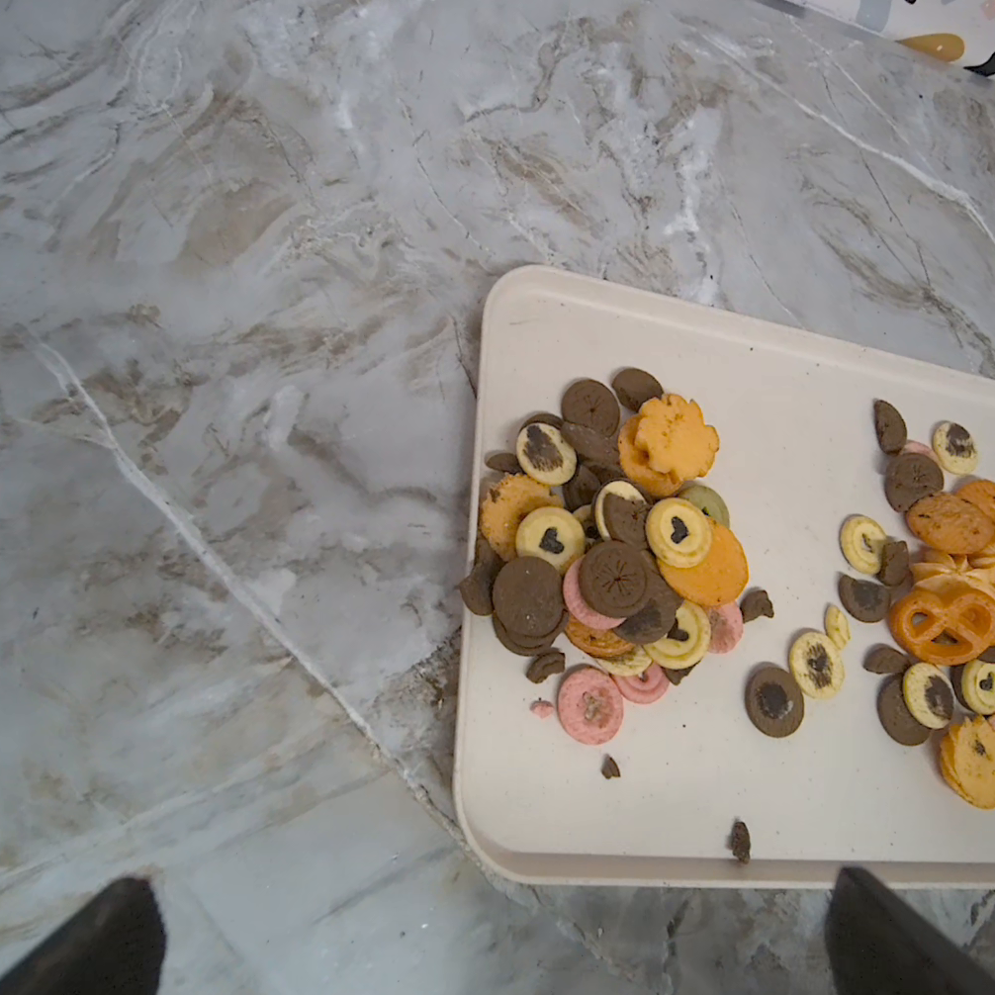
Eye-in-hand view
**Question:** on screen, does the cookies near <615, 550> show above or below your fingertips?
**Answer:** Above.

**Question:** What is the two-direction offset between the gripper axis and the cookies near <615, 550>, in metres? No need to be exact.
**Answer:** 0.05 metres to the right, 0.05 metres down.

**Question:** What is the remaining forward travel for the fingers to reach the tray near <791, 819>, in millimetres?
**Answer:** Roughly 157 millimetres.

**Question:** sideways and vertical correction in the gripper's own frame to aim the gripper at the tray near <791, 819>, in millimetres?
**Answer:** 138 millimetres to the right, 164 millimetres down.

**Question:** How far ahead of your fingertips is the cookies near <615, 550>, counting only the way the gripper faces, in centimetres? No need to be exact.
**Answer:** Roughly 18 centimetres.

